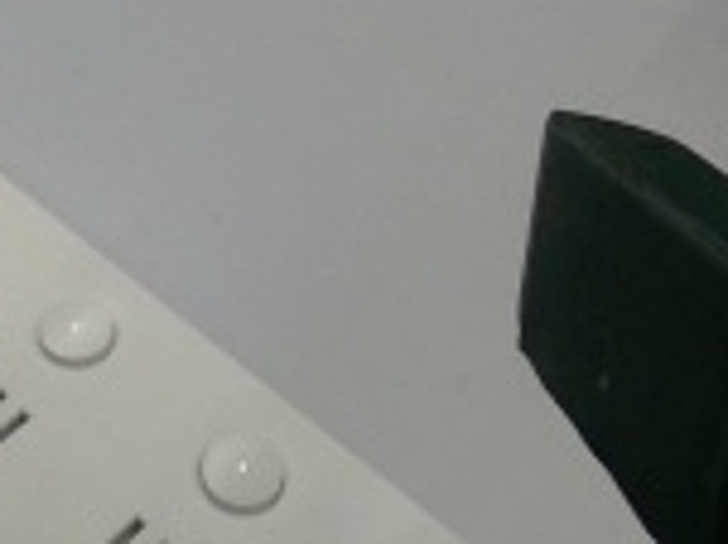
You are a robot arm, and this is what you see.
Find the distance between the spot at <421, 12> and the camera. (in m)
0.321 m.
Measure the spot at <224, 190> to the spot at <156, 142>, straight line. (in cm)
2.4 cm.
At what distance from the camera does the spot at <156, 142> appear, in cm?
27.3 cm.
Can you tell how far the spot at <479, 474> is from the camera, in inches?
9.0 in.
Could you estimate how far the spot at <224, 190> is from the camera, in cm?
26.6 cm.
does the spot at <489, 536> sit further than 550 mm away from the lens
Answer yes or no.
No.
